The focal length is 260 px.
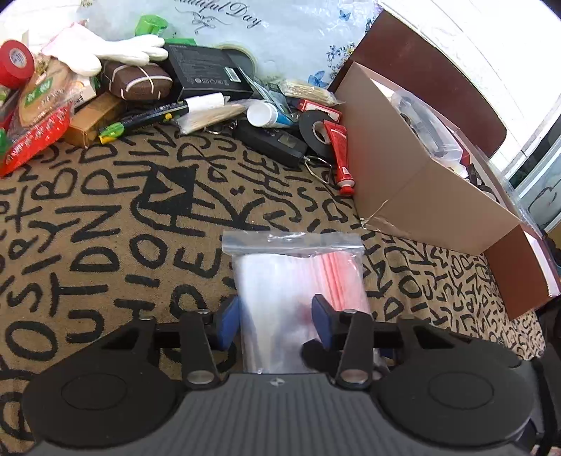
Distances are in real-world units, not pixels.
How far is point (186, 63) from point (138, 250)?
222 mm

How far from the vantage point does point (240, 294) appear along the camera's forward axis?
0.510 ft

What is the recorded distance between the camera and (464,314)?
0.270 m

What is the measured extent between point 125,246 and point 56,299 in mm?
64

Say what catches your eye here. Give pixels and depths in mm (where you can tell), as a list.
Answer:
- black carton (207, 74): 250 mm
- brown pouch (140, 82): 196 mm
- white glove (130, 53): 187 mm
- letter-patterned cloth (105, 218): 166 mm
- flowered plastic bag (281, 39): 318 mm
- clear zip bag (296, 281)

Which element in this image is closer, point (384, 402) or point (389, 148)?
point (384, 402)

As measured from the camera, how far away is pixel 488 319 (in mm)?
294

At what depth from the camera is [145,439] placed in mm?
36

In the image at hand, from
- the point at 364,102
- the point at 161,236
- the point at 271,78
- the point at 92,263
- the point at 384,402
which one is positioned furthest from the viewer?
the point at 271,78

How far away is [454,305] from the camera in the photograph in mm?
271

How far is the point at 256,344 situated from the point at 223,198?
13.1cm

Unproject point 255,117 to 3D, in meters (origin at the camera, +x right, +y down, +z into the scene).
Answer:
(-0.022, -0.127, 0.253)

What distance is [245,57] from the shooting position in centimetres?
30.8

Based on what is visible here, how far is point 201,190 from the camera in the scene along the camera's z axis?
21.6 cm

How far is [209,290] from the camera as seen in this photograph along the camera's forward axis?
16.7 cm

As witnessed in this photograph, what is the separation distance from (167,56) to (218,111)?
0.098m

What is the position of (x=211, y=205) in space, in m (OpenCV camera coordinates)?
(-0.053, -0.027, 0.212)

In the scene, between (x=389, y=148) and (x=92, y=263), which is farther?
(x=389, y=148)
